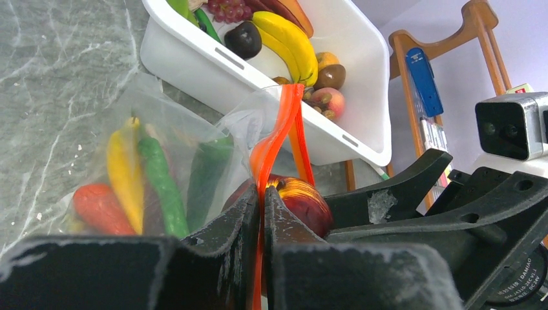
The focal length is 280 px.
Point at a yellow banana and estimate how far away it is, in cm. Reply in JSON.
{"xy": [290, 38], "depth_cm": 52.5}
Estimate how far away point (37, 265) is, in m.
0.032
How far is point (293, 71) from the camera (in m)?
0.566
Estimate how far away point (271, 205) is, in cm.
10.9
